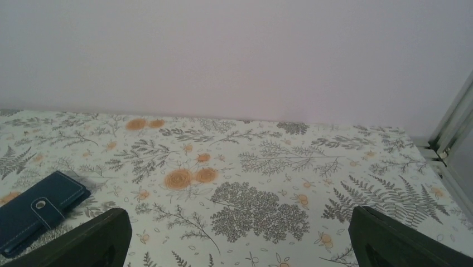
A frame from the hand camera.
1. Before grasping the dark navy-blue booklet-style card holder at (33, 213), should you move the gripper right?
nope
2. The dark navy-blue booklet-style card holder: still ahead of the fingertips after they advance 0.3 meters in the direction they face?
nope
